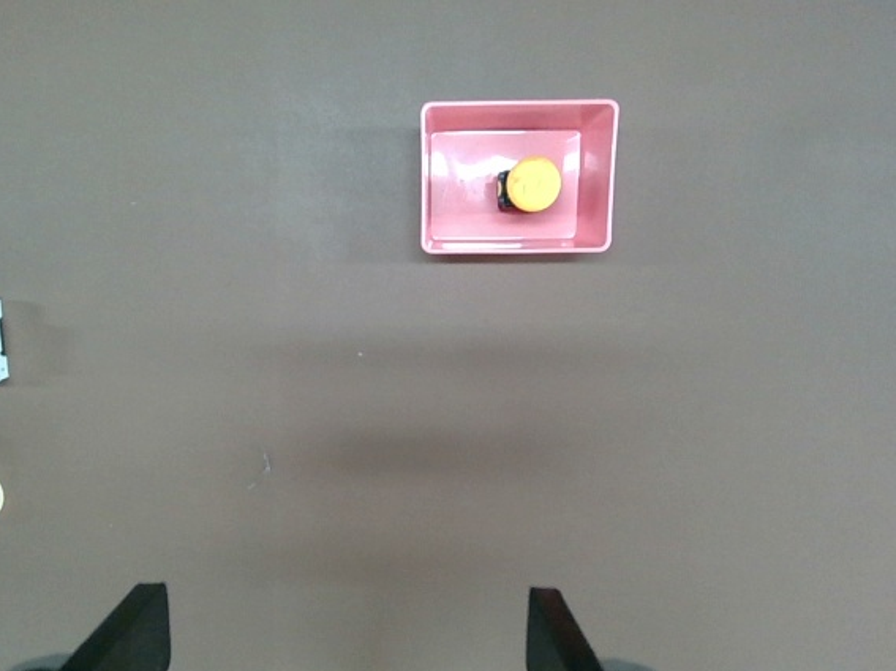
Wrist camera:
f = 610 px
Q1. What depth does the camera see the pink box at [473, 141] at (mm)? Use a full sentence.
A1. The pink box at [473, 141] sits 511 mm from the camera.

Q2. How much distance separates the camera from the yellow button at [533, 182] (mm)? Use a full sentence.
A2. In this image, the depth of the yellow button at [533, 182] is roughly 440 mm.

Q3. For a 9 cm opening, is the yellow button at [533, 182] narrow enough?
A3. Yes.

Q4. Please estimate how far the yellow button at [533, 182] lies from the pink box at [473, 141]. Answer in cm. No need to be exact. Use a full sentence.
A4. Measured point to point, the yellow button at [533, 182] and the pink box at [473, 141] are 10 cm apart.

